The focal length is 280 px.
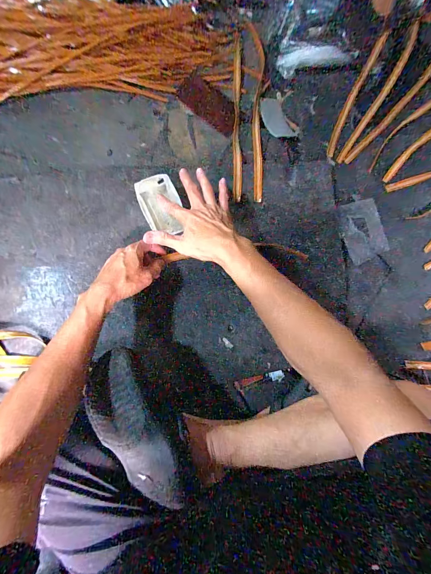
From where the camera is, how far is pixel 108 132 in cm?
55.3

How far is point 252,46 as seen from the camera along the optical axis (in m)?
0.62

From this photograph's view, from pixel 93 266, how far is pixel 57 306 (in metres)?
0.09

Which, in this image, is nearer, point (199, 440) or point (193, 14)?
point (199, 440)

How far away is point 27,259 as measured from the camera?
49.2 centimetres

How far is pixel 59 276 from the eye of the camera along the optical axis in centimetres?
49.7

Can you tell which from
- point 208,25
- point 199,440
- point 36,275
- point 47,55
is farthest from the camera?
point 208,25

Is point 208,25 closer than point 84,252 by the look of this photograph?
No

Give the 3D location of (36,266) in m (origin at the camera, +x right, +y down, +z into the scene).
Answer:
(-0.319, -0.037, 0.494)

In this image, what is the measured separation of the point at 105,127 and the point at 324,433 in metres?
0.68

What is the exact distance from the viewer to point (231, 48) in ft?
2.01

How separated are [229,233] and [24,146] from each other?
0.44 metres

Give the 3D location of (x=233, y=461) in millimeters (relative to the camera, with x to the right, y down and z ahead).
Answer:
(28, 275, 436)

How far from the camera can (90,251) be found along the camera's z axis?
1.653ft

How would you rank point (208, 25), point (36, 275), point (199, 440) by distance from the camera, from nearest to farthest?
1. point (199, 440)
2. point (36, 275)
3. point (208, 25)

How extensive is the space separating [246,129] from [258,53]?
0.634 ft

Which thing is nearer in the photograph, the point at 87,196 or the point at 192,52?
the point at 87,196

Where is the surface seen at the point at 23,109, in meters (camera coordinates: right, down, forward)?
(-0.373, -0.345, 0.541)

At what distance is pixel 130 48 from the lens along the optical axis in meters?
0.57

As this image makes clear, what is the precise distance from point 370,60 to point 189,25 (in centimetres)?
39.7

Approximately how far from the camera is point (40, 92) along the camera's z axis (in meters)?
0.55

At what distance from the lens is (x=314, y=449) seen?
427mm

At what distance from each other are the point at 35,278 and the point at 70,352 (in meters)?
0.22
